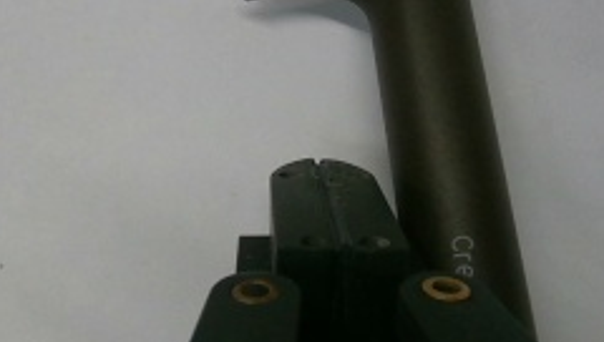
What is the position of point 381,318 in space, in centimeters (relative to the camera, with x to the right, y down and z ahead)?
(1.1, 2.1, 7.5)

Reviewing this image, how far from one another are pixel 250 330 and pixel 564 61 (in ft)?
0.27

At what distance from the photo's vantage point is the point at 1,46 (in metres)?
0.15

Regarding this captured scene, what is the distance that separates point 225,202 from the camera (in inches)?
4.62

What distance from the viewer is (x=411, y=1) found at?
0.348ft

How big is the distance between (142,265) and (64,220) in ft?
0.08

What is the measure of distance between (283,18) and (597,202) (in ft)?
0.24

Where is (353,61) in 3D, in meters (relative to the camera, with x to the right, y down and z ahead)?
(0.011, -0.023, 0.119)

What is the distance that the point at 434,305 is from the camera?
0.223 feet

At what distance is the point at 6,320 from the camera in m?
0.12

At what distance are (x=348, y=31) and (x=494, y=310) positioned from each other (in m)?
0.07

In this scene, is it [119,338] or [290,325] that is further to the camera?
[119,338]

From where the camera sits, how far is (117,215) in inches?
4.84

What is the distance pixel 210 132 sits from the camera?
4.83 inches

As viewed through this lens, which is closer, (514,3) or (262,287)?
(262,287)

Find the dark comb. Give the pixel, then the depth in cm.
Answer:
(431,106), 9.8 cm

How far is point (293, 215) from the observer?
0.09 meters
